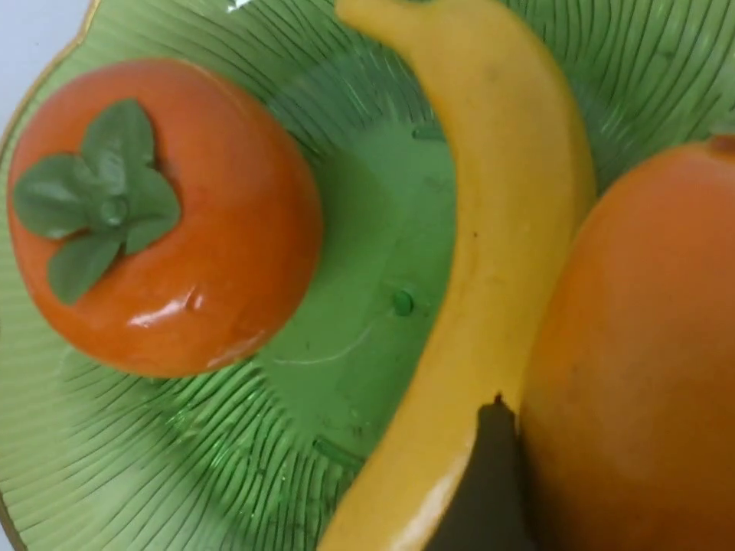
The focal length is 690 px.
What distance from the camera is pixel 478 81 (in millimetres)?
154

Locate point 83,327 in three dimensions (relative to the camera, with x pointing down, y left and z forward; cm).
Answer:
(1.4, 7.4, 19.0)

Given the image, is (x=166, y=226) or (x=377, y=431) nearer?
(x=166, y=226)

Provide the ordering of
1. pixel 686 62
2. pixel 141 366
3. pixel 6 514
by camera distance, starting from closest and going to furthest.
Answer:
pixel 686 62 → pixel 141 366 → pixel 6 514

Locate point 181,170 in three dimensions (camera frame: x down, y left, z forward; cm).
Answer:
(-2.6, 4.6, 18.0)

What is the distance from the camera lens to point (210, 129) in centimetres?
18.2

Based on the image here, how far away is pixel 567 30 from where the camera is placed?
7.29 inches

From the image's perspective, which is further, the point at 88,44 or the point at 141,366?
the point at 88,44

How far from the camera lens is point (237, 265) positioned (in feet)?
0.602

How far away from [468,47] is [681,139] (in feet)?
0.198

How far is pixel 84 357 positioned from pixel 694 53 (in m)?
0.208

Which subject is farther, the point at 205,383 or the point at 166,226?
the point at 205,383

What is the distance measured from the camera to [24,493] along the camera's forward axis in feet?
0.730

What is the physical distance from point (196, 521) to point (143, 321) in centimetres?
7.6

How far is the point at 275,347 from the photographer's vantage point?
0.232 meters

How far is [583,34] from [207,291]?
0.120 metres

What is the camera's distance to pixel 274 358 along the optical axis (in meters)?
0.232

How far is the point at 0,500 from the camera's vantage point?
0.725 ft

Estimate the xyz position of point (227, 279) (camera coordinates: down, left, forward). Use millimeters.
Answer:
(1, 36, 184)

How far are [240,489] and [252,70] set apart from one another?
0.441ft

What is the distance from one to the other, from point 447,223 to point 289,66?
0.073 meters

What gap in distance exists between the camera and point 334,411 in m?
0.221

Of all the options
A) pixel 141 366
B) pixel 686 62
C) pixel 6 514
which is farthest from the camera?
pixel 6 514
